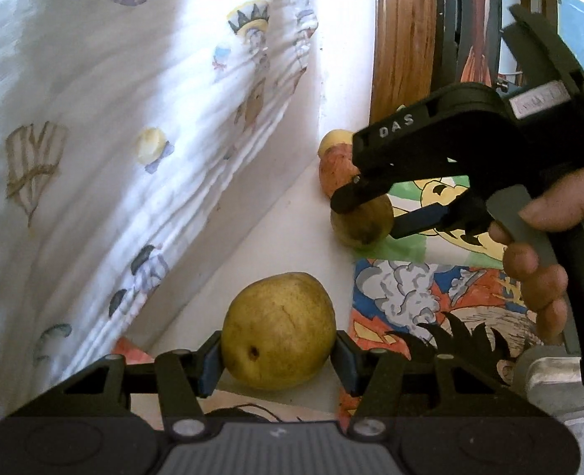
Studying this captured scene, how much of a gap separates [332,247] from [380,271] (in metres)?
0.048

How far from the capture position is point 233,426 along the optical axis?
5.4 centimetres

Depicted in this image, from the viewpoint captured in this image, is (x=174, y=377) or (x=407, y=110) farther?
(x=407, y=110)

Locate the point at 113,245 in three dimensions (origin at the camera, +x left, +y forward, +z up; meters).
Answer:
(0.068, 0.104, -0.002)

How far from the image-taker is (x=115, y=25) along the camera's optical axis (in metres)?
0.078

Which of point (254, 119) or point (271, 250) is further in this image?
point (271, 250)

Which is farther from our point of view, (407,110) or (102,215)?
(407,110)

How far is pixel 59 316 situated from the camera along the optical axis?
0.266ft

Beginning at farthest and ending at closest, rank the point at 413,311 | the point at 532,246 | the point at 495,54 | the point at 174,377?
the point at 495,54, the point at 413,311, the point at 532,246, the point at 174,377

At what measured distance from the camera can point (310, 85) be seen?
1.112ft

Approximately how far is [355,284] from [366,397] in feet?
0.498

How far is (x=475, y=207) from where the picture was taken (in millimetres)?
179

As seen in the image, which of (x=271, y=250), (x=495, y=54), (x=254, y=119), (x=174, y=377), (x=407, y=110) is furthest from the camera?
(x=495, y=54)

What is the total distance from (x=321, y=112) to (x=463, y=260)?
26.4 centimetres

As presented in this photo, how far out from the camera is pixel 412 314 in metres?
0.196

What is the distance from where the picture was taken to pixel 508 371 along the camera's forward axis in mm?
151

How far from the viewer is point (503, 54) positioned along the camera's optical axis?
1473 mm

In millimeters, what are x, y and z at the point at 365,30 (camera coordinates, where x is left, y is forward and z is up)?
(-95, 321, 265)

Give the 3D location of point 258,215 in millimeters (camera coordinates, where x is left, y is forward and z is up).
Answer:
(30, 275, 20)

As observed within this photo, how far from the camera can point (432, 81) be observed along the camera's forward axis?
0.339 metres

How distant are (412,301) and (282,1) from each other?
225 millimetres

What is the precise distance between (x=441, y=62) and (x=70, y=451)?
27.53 inches

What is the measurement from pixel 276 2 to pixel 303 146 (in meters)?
0.206
